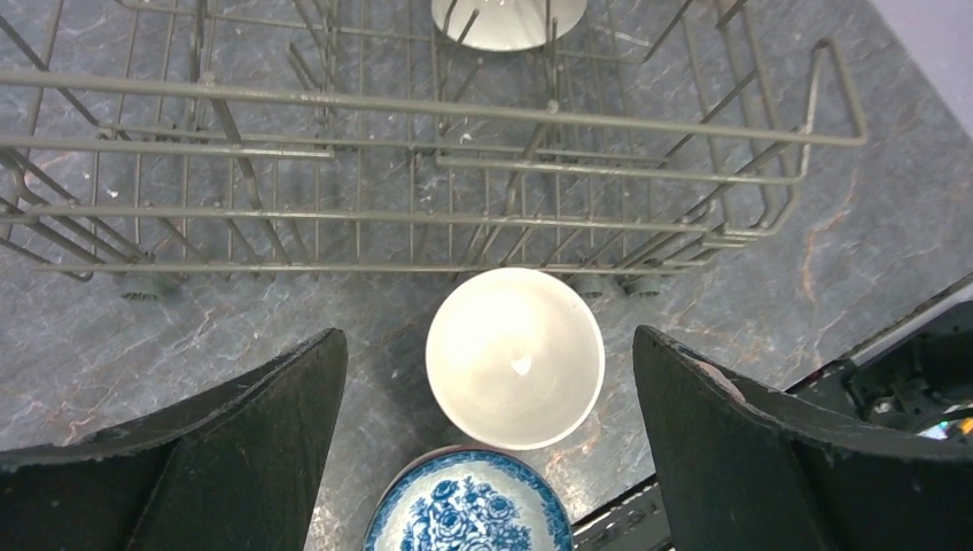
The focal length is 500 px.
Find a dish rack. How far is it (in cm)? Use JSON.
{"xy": [370, 167], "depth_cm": 42.6}
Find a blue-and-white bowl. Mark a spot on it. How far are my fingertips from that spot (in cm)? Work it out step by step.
Where the fingertips would meet: at (487, 339), depth ~ 14.9 cm
Blue-and-white bowl: at (471, 502), depth ~ 31.7 cm
Ahead = object depth - fingertip depth = 31.7 - 14.9 = 16.8 cm
Right of the fingertips ~ -1.3 cm
Down from the fingertips ~ 12.6 cm
Distance = sqrt(ahead**2 + right**2 + down**2) = sqrt(16.8**2 + (-1.3)**2 + 12.6**2) = 21.0 cm
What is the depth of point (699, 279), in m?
0.459
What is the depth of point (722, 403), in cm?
9.0
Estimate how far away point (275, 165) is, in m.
0.405
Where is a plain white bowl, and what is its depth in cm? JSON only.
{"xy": [515, 349], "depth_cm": 36.6}
